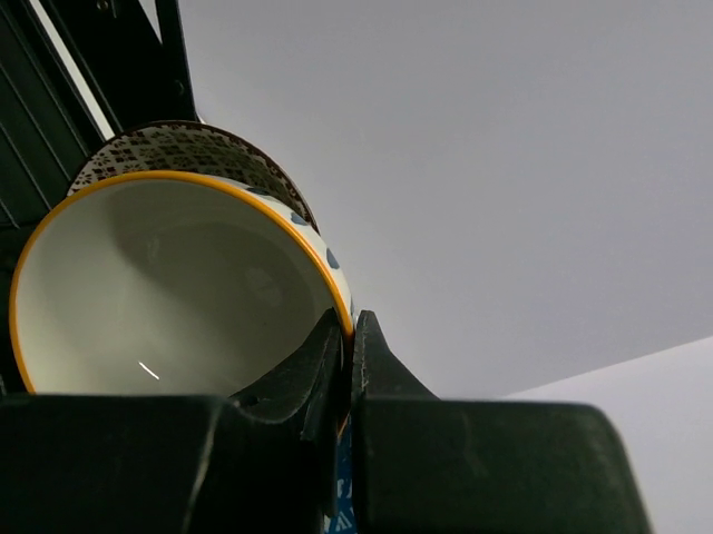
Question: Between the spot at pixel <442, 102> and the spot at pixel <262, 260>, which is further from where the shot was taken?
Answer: Looks like the spot at pixel <442, 102>.

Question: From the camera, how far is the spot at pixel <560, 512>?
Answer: Maybe 2.9 cm.

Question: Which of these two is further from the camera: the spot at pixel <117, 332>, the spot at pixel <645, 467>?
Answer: The spot at pixel <645, 467> is further away.

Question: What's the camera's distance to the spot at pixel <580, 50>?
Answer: Its depth is about 41.9 cm.

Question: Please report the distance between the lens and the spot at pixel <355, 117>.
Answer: 45.3 cm or so.

